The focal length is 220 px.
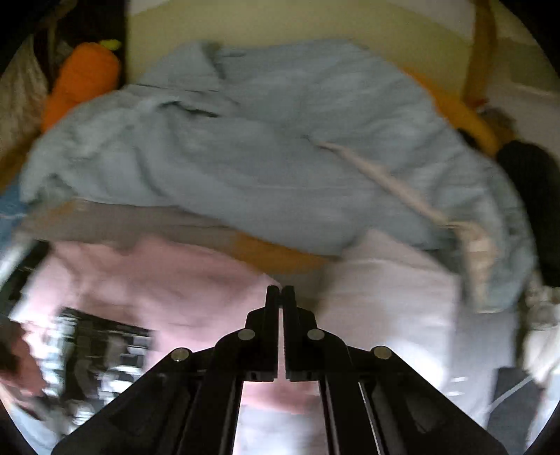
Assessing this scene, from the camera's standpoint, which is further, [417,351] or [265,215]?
[265,215]

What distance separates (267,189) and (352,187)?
4.89 inches

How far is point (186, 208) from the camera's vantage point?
0.33 m

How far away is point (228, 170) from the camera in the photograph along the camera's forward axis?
11.39 inches

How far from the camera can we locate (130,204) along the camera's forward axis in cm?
36.0

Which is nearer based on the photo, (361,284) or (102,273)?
(361,284)

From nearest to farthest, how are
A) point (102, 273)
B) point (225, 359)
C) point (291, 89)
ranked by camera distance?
point (225, 359) → point (102, 273) → point (291, 89)

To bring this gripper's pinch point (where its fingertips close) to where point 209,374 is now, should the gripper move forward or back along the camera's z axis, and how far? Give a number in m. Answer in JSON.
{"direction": "back", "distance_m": 0.073}

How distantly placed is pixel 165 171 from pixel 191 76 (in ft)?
1.34

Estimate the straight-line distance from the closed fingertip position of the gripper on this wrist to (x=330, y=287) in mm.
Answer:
107

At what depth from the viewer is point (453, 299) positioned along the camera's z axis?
0.20 metres

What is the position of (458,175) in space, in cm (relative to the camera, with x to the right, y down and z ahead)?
(28.5, -9.7, 24.3)

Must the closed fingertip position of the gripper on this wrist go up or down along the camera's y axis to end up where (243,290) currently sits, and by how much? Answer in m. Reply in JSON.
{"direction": "down", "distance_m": 0.031}

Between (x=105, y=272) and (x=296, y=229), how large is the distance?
12.45 inches

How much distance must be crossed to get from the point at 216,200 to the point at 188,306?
0.495 ft

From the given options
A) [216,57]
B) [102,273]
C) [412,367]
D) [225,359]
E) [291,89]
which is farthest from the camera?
[216,57]

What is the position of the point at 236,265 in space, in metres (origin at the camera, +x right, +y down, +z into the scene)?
(-0.058, 0.039, 0.283)

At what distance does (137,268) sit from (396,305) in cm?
34.3

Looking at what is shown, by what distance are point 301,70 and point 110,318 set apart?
0.62 m

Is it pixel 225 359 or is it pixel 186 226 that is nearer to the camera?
pixel 225 359

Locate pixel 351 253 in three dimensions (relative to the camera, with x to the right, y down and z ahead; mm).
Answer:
(92, 22, 261)

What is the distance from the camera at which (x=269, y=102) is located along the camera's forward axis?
1.396 feet

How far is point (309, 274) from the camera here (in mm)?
279

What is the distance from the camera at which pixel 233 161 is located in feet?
0.97

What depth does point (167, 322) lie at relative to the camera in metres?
0.22

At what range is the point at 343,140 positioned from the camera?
0.34 m

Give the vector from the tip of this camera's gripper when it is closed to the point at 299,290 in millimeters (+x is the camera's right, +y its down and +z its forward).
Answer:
(24, 31, 135)
